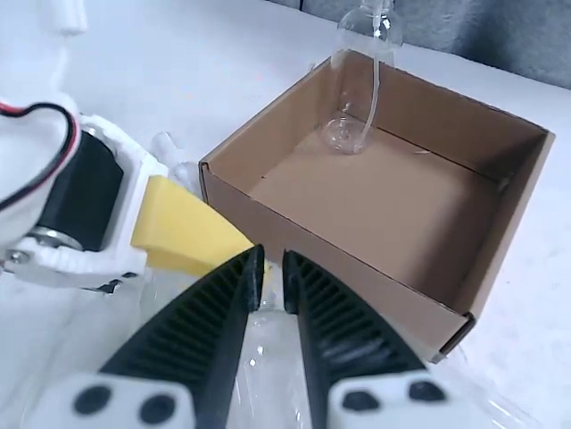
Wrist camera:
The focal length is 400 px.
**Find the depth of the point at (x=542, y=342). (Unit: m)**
Approx. 0.239 metres

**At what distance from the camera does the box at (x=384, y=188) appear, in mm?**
Approx. 306 millimetres

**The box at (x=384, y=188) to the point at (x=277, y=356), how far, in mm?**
Approx. 156 millimetres

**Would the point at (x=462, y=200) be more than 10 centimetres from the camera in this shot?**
Yes

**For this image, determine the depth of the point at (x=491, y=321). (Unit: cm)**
Approx. 24.2 centimetres

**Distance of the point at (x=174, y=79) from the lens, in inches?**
Approx. 15.1 inches

